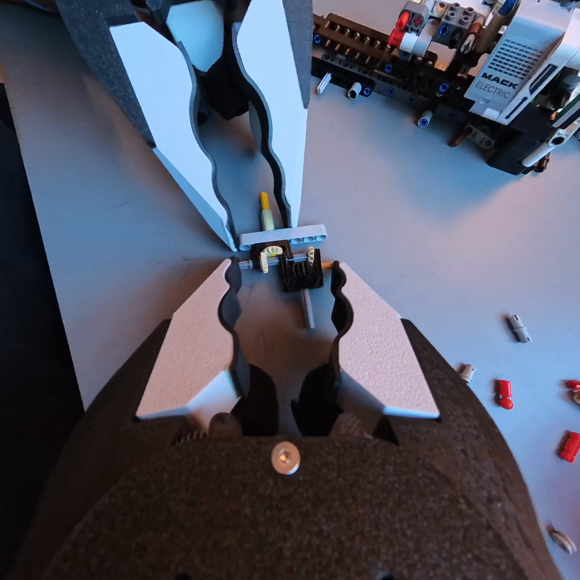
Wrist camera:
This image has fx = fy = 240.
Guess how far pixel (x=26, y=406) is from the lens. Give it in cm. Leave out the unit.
11.5
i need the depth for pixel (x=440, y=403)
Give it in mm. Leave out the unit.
63
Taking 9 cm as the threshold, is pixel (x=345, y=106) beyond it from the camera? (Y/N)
Y
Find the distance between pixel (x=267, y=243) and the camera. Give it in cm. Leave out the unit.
14.9
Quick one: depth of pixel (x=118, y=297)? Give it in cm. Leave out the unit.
14.9
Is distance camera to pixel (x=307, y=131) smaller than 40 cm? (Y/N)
Y
